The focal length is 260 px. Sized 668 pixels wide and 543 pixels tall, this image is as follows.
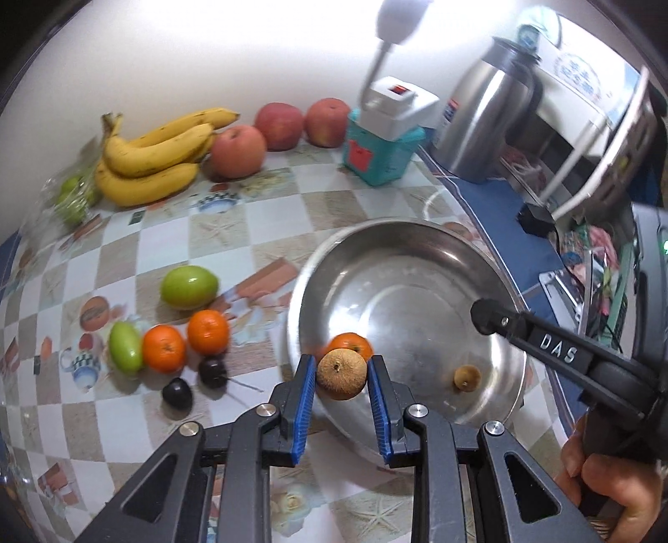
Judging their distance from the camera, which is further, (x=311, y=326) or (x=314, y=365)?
(x=311, y=326)

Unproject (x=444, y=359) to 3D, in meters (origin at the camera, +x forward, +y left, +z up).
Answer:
(0.223, -0.100, -0.062)

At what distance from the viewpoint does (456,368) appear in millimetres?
221

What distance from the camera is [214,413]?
0.567ft

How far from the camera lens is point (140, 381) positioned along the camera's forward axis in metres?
0.17

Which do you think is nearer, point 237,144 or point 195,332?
point 195,332

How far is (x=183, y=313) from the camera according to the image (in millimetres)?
204

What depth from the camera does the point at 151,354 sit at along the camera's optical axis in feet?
0.50

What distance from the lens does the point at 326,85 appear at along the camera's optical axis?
32.5cm

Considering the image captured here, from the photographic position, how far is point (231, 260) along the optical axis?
23.5 cm

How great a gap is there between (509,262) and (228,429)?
369 mm

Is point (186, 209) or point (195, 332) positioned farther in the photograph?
point (186, 209)

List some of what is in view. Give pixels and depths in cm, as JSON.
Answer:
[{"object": "white lamp", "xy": [392, 117], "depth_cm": 20.7}, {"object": "steel bowl", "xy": [418, 251], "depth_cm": 26.4}, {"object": "small brown fruit", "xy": [466, 377], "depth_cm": 19.7}, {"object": "steel kettle", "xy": [484, 125], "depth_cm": 29.1}]

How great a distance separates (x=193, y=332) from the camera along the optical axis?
170 millimetres

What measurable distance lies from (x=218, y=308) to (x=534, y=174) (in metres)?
0.67

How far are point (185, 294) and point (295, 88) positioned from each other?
0.36m

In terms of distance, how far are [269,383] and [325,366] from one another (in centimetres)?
9.7

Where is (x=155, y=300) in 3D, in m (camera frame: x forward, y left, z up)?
(0.203, 0.178, -0.007)
